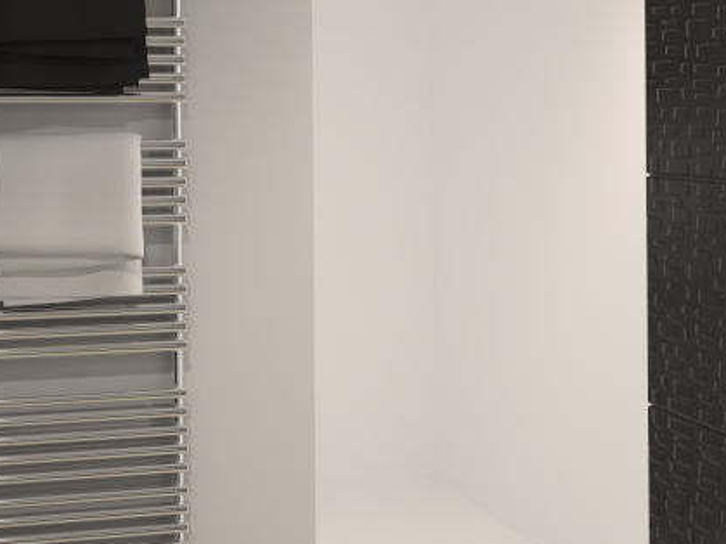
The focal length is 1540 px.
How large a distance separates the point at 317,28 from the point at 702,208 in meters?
4.39

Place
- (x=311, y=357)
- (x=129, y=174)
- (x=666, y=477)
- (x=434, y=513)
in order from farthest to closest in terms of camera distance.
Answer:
(x=434, y=513) > (x=311, y=357) > (x=129, y=174) > (x=666, y=477)

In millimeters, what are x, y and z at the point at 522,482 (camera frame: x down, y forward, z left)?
(722, 5452, -550)

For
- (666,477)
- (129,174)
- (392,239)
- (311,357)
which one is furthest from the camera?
(392,239)

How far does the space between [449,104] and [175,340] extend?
129 inches

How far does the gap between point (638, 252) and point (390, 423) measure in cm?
199

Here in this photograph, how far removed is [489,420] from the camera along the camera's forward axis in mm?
5727

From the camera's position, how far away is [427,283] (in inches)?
246

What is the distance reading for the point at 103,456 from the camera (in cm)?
286

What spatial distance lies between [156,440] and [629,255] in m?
2.05

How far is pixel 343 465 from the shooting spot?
6226 mm

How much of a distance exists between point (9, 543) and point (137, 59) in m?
0.90

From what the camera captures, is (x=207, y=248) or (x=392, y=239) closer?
(x=207, y=248)

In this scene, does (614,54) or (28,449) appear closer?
(28,449)

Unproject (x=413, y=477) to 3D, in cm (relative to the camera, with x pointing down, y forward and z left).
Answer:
(82, 632, -20)

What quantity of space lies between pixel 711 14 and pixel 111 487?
5.36 feet

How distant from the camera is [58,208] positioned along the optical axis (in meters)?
2.74

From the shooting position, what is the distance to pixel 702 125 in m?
1.75

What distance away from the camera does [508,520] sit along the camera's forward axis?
18.3ft

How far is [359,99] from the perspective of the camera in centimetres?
609

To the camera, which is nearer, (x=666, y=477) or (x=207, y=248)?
(x=666, y=477)

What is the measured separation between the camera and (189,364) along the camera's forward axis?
2.94 m

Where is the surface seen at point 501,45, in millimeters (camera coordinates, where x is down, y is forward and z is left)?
(-806, 5445, -496)
